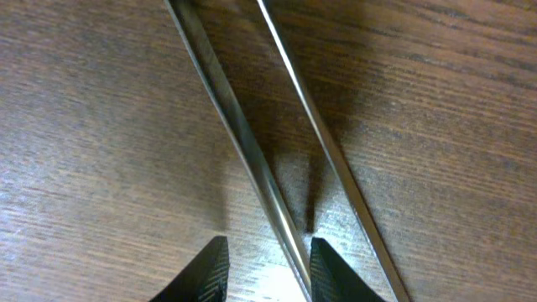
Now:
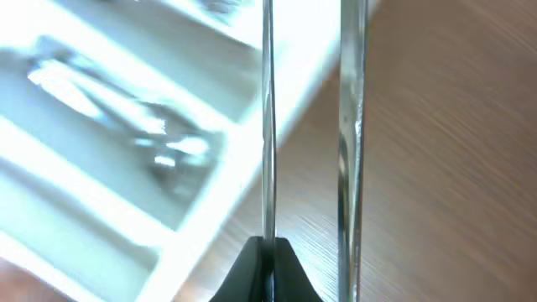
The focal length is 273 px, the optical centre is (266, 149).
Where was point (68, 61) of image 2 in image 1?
out of view
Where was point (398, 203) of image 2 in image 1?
[73, 94]
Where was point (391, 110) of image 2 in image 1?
out of view
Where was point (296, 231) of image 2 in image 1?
out of view
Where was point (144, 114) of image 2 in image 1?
out of view
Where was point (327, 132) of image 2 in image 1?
out of view
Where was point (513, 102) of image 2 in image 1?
out of view
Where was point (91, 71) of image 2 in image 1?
out of view
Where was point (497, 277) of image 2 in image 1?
[372, 162]
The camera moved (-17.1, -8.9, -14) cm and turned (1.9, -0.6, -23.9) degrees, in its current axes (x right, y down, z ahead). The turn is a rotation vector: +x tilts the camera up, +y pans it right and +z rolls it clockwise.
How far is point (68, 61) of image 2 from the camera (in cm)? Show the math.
Same point in image 1: out of view, so can't triangulate
Depth ≈ 24.8 cm
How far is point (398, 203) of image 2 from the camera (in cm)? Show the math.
Same point in image 1: (73, 94)
Lens distortion: small
Corrected for the turn = (73, 94) rotated by (-1.9, 0.6, 23.9) degrees = (115, 32)
Shift in x = 115 - 398 = -283 px
Pixels from centre = 115 - 266 = -151 px
Depth = (focal length · move right - pixels from centre · move ahead) / shift = (273 · (-17.1) - (-151) · (-14)) / (-283) = (-4668.3 - 2114) / (-283) = -6782.3 / (-283) = 24.0 cm
